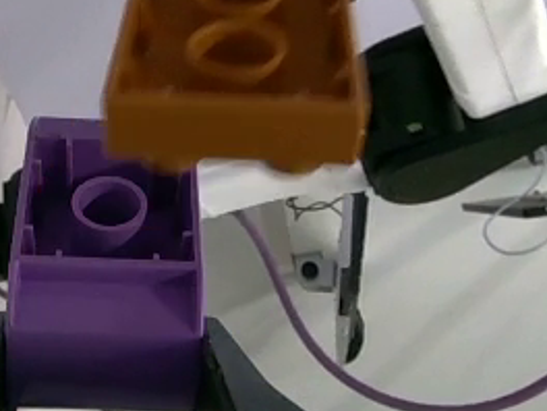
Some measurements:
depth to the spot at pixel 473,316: 147cm
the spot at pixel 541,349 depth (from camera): 157cm
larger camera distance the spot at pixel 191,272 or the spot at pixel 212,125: the spot at pixel 191,272
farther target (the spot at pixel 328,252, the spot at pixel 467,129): the spot at pixel 328,252
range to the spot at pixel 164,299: 13cm
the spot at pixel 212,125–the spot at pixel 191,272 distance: 4cm
